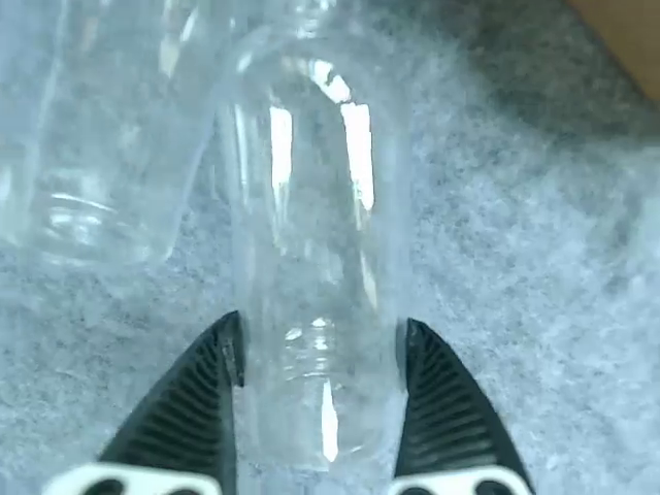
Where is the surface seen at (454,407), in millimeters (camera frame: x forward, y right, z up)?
(94, 23, -32)

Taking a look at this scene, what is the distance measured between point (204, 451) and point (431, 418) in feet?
0.144

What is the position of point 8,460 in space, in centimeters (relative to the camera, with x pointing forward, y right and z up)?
(17.4, -12.6, -8.0)

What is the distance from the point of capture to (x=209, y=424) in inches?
3.61

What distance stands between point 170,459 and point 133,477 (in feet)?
0.034

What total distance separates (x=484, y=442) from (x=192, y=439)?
0.054 metres

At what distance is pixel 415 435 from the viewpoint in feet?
0.295

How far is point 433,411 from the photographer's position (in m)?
0.094

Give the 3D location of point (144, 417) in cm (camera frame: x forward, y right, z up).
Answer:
(8.5, -3.6, -3.1)

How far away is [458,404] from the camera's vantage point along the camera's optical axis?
94 millimetres

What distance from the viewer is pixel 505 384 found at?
15.7cm

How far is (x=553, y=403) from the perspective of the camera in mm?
159

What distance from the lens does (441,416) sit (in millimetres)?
92

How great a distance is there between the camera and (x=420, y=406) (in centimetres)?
9.6

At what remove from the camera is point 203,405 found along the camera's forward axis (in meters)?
0.095
